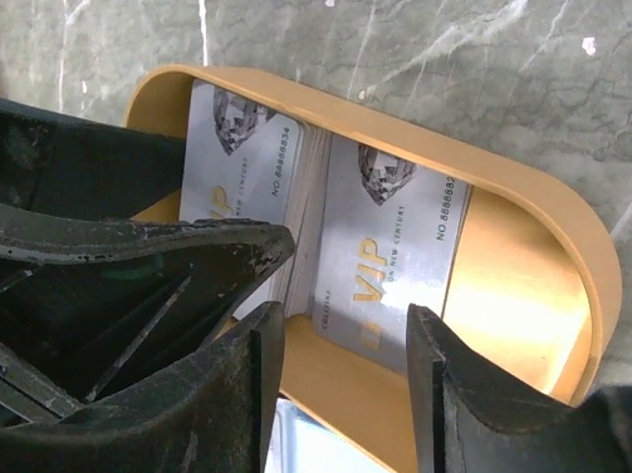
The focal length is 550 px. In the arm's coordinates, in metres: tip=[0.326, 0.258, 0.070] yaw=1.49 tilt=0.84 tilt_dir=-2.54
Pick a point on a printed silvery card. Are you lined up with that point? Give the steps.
Printed silvery card: pixel (393, 201)
Going straight down, the gripper lands at: (434, 271)
Gap right in the image ~ -0.016 m
Gap up in the image ~ 0.023 m
Image right, in the arm's axes = (cos(yaw), sin(yaw)) = (cos(1.49), sin(1.49)) = (0.081, 0.997)
Image up, in the arm's axes = (-sin(yaw), cos(yaw)) = (-0.997, 0.081)
Move = gap right * image right + gap up * image up = -0.016 * (0.081, 0.997) + 0.023 * (-0.997, 0.081) = (-0.024, -0.014) m
Target = tip + move = (0.326, 0.258) + (-0.024, -0.014) = (0.302, 0.244) m
Length of the move = sqrt((-0.024)**2 + (-0.014)**2) = 0.028 m
Lined up (within 0.02 m)? 0.028 >= 0.02, so no
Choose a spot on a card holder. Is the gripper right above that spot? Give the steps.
Card holder: pixel (534, 282)
Going straight down, the gripper lands at: (434, 271)
Gap right in the image ~ 0.034 m
Gap up in the image ~ 0.001 m
Image right, in the arm's axes = (cos(yaw), sin(yaw)) = (cos(1.49), sin(1.49)) = (0.081, 0.997)
Image up, in the arm's axes = (-sin(yaw), cos(yaw)) = (-0.997, 0.081)
Move = gap right * image right + gap up * image up = 0.034 * (0.081, 0.997) + 0.001 * (-0.997, 0.081) = (0.002, 0.034) m
Target = tip + move = (0.326, 0.258) + (0.002, 0.034) = (0.328, 0.292) m
Length of the move = sqrt(0.002**2 + 0.034**2) = 0.034 m
Lined up (within 0.02 m)? 0.034 >= 0.02, so no
